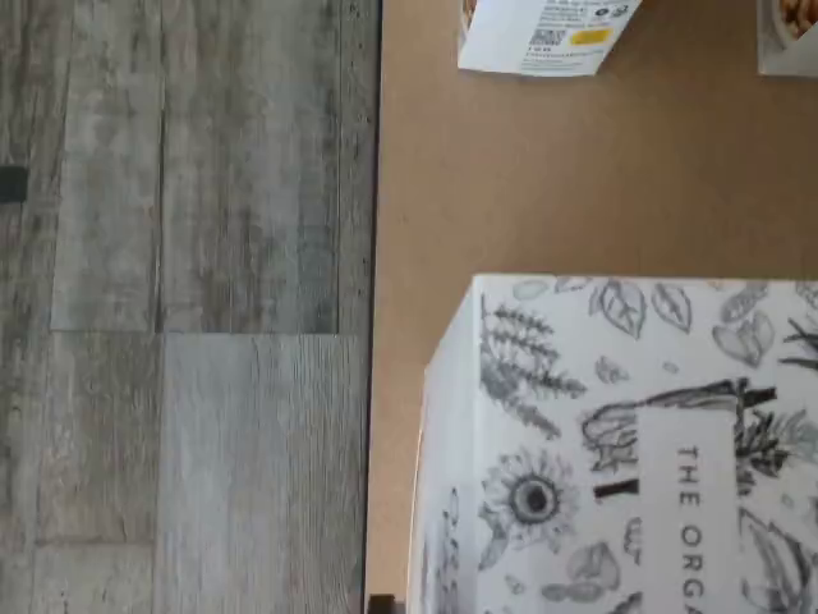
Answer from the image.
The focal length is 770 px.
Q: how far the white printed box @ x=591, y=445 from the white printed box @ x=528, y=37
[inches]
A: 8.3 inches.
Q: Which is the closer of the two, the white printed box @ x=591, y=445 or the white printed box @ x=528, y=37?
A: The white printed box @ x=591, y=445.
